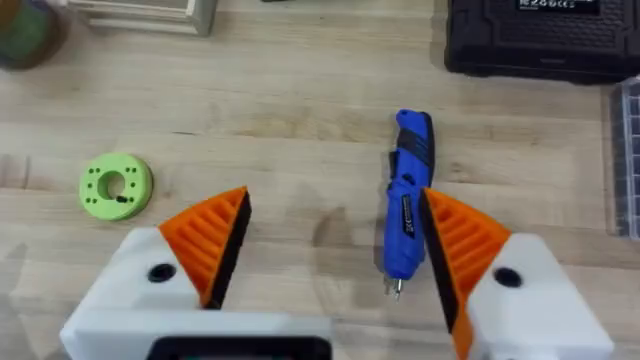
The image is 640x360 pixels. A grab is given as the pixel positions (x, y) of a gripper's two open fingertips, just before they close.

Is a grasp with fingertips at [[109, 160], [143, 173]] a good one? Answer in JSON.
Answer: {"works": false, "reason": "too_narrow"}

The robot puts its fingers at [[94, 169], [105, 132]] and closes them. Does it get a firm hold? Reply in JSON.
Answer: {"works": false, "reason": "finger_hits_object"}

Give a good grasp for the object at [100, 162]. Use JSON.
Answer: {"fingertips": [[120, 185], [132, 148]]}

